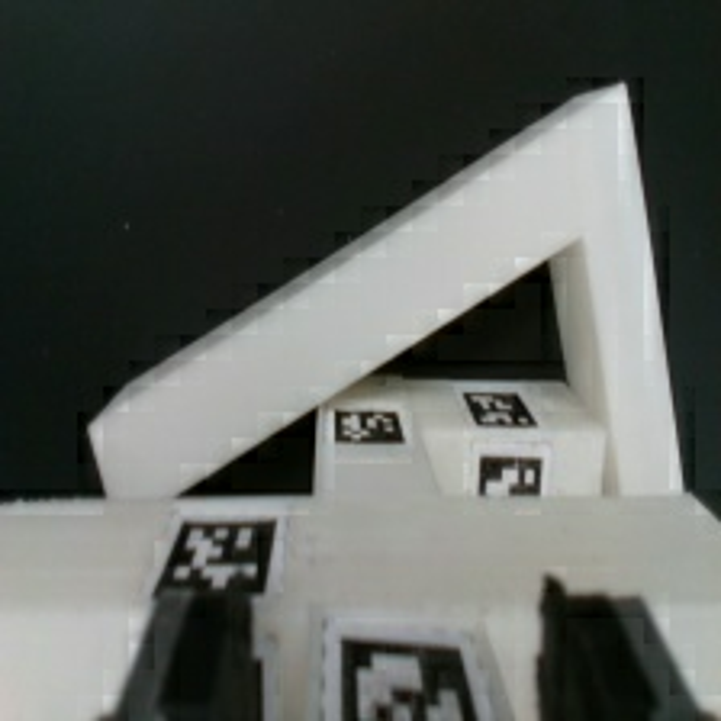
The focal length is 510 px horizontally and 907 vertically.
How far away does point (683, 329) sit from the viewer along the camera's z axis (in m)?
0.192

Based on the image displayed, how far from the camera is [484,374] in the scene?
0.188 m

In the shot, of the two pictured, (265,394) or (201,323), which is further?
(201,323)

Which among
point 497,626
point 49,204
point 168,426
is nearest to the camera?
point 497,626

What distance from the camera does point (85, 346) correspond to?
0.178 meters

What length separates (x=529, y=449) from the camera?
0.497 ft

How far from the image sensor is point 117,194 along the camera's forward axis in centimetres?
17.3

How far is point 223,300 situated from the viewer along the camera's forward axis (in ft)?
0.589

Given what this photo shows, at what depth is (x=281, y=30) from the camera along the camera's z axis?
17.1cm

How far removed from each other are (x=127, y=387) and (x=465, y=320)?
0.117m

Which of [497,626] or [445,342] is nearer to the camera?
[497,626]

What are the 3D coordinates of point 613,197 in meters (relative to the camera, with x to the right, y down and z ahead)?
(0.076, -0.027, 0.157)

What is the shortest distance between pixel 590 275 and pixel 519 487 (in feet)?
0.145

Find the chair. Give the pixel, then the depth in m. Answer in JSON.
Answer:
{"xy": [387, 355], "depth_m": 0.157}

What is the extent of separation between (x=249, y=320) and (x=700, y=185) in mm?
163

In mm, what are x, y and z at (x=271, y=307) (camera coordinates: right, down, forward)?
(-29, -8, 155)

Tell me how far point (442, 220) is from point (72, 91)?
0.124 meters

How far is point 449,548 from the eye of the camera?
0.107 meters
